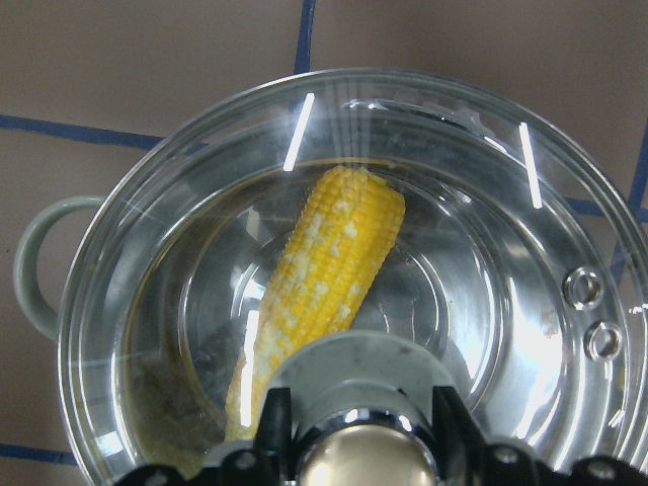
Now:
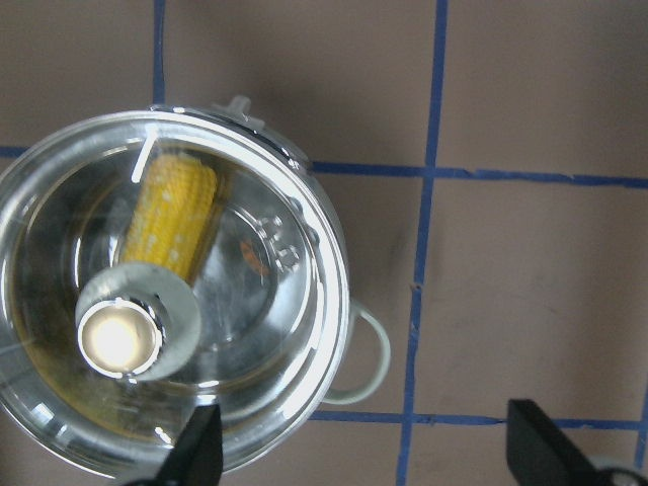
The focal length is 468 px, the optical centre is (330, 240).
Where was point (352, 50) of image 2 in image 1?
[558, 46]
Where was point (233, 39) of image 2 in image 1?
[406, 18]
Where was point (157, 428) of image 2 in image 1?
out of view
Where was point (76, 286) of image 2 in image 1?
[189, 336]
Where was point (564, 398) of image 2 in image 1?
out of view
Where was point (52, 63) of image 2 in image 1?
[162, 26]
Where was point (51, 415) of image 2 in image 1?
out of view
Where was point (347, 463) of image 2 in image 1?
out of view
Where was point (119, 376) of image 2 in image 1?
out of view
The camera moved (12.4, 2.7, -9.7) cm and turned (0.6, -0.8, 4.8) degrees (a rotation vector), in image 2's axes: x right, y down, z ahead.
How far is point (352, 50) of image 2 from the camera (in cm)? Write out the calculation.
Same point in image 1: (558, 46)
Lens distortion: small
With the camera's turn undone = (558, 46) rotated by (-0.6, 0.8, -4.8) degrees = (548, 32)
Parallax in x = 548 - 352 = 196 px
Pixels from centre = 548 - 330 = 218 px
Depth = (focal length × move right - pixels from centre × move ahead) / parallax = (468 × 12.4 - 218 × (-9.7)) / 196 = (5803.2 - (-2114.6)) / 196 = 7917.8 / 196 = 40.4 cm
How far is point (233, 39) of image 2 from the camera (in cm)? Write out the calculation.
Same point in image 1: (406, 18)
Lens distortion: small
With the camera's turn undone = (406, 18) rotated by (-0.6, 0.8, -4.8) degrees = (394, 18)
Parallax in x = 394 - 233 = 161 px
Pixels from centre = 394 - 330 = 64 px
Depth = (focal length × move right - pixels from centre × move ahead) / parallax = (468 × 12.4 - 64 × (-9.7)) / 161 = (5803.2 - (-620.8)) / 161 = 6424 / 161 = 39.9 cm
